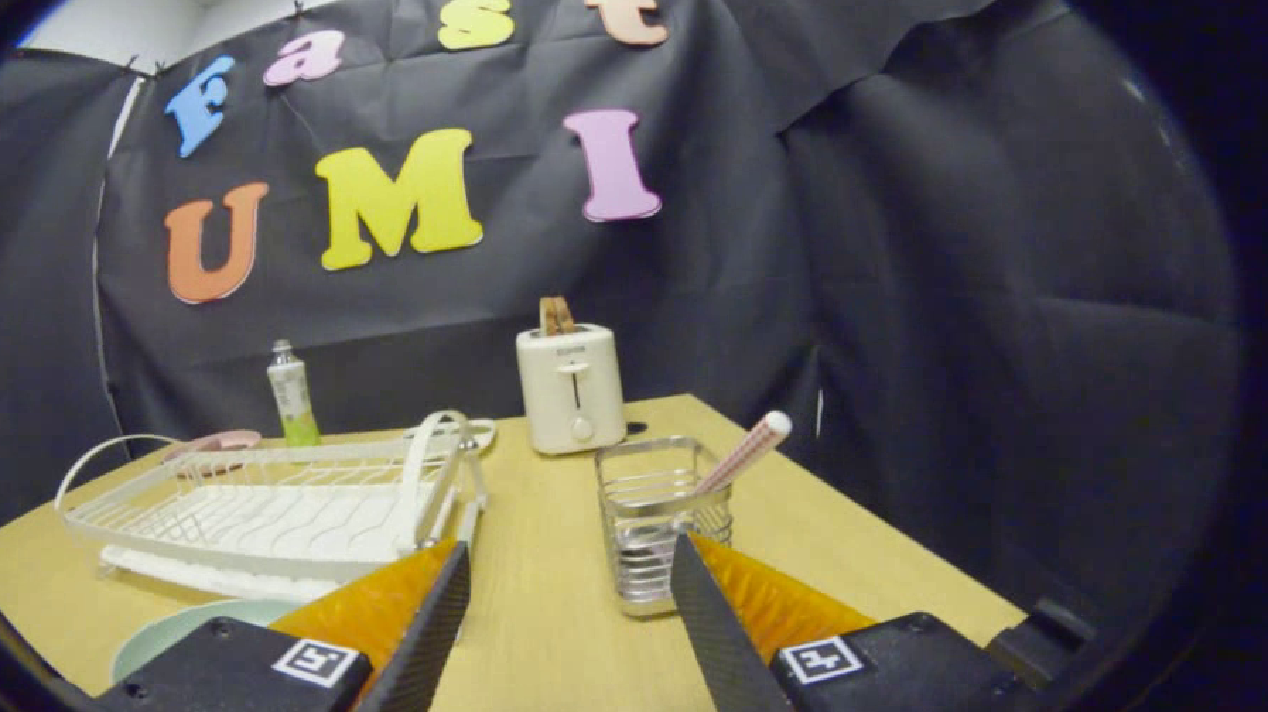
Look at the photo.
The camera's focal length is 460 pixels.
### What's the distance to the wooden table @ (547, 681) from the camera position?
I'd estimate 17.7cm.

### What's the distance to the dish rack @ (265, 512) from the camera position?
I'd estimate 38.1cm.

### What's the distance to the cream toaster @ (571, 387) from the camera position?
I'd estimate 54.0cm.

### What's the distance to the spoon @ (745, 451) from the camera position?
I'd estimate 18.9cm.

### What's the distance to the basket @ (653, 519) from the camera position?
I'd estimate 22.0cm.

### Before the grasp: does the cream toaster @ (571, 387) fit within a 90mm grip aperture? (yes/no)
No.

